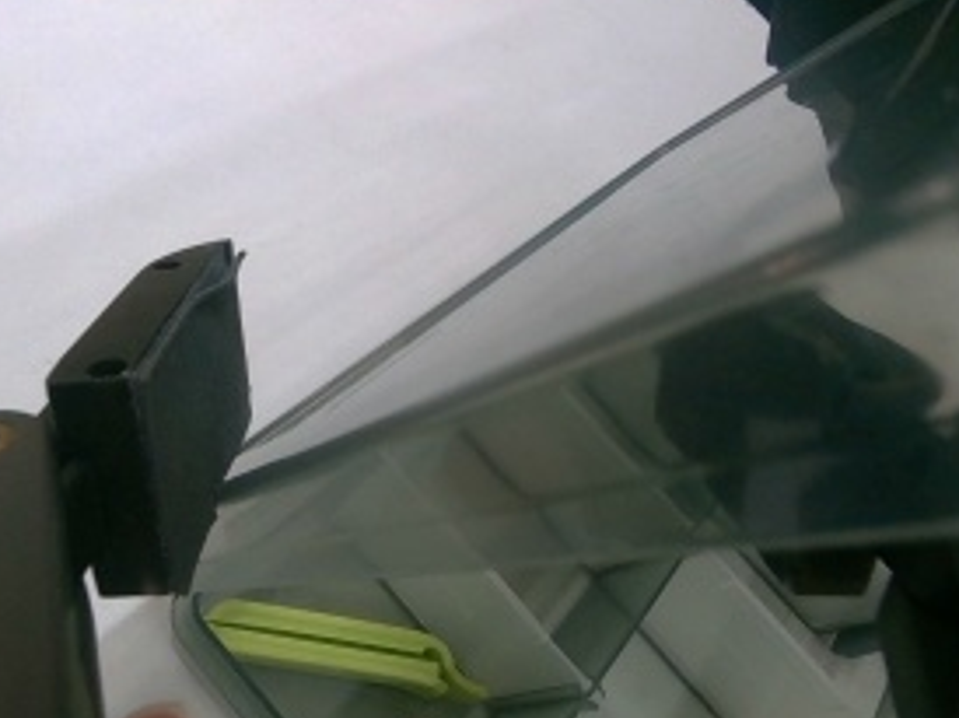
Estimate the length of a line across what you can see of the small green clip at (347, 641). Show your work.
True size ≈ 1.1 cm
Edges: (341, 674), (352, 619)
Apparent size = sqrt((352 - 341)^2 + (674 - 619)^2) = 56 px
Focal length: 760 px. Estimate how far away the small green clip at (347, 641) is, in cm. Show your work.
Depth = focal length * true size / apparent size = 760 * 1.1 / 56 = 14.9 cm
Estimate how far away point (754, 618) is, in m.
0.174
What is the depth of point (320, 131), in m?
0.247
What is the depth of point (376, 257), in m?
0.231
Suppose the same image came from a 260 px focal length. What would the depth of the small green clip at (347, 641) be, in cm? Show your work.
Depth = focal length * true size / apparent size = 260 * 1.1 / 56 = 5.1 cm
